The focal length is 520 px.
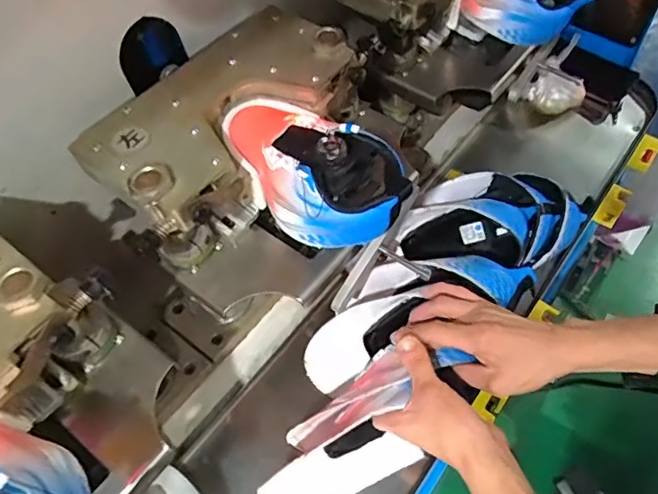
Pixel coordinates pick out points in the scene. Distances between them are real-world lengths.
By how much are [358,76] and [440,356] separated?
0.318 meters

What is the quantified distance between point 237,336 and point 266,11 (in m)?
0.390

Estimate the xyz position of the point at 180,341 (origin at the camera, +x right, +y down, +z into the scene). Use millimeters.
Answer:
(-177, 115, 668)

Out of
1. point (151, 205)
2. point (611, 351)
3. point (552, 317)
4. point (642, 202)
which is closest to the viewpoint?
point (611, 351)

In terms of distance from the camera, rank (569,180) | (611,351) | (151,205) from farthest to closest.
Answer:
(569,180) → (151,205) → (611,351)

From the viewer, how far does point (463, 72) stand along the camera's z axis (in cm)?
75.7

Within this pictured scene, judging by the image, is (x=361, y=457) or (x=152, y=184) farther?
(x=361, y=457)

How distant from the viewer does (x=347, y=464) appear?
0.546 m

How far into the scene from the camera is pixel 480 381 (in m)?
0.485

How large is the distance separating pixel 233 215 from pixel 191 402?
228mm

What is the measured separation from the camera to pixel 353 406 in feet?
1.658

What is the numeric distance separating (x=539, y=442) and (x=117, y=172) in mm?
1270

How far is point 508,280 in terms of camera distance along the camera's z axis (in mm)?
569

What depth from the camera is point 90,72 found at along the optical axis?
595mm

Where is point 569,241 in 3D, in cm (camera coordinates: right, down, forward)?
(32.8, -0.7, 67.5)

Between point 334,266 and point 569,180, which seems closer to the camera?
point 334,266

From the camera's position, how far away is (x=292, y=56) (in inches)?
23.05

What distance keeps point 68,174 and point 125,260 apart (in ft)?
0.395

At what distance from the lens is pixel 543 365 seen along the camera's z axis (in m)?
0.459

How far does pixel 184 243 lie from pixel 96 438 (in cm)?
19.3

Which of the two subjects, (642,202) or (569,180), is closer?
(569,180)

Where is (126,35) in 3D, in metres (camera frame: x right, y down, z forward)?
(-0.213, -0.226, 0.590)

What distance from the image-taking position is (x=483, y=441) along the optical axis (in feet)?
1.396
